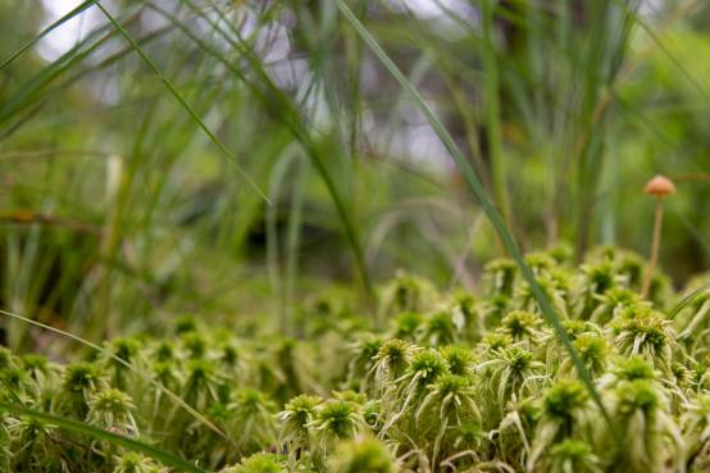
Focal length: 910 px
> depth from camera for the small mushroom
Report lengths in centimeters.
That's 35.7 centimeters.
> depth from camera for the spot at pixel 189,376
Report lengths in centimeters.
That's 33.3 centimeters.
> depth from camera for the spot at pixel 153,391
Report lengths in centimeters.
That's 32.7 centimeters.
